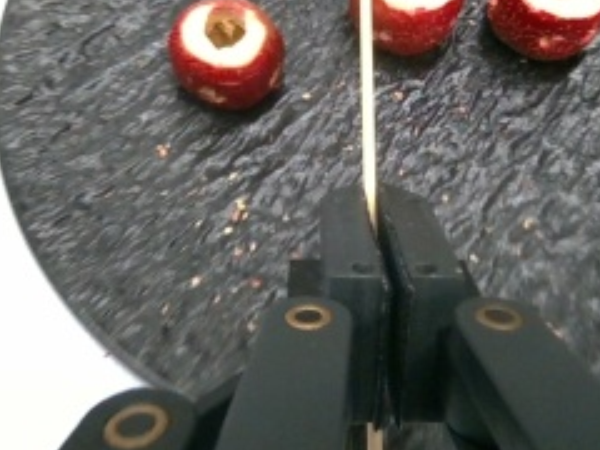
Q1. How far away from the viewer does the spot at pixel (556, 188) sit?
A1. Somewhere near 13.8 centimetres.

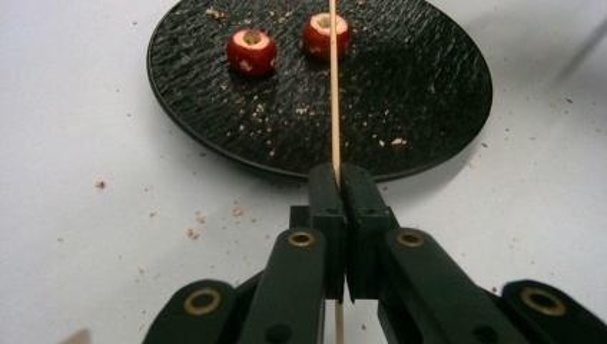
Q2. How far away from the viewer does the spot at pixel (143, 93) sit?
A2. Somewhere near 18.8 centimetres.

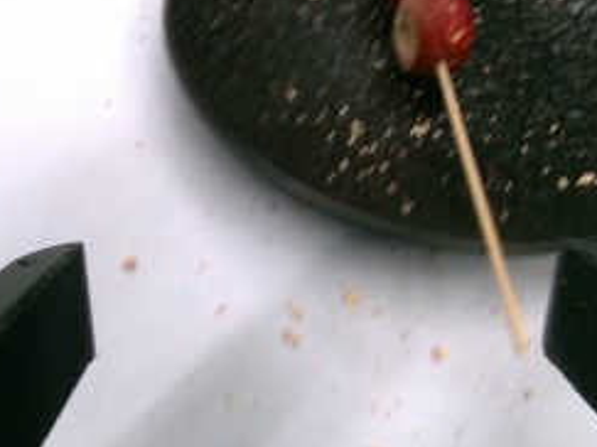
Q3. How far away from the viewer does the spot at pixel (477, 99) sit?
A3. Somewhere near 20.4 centimetres.

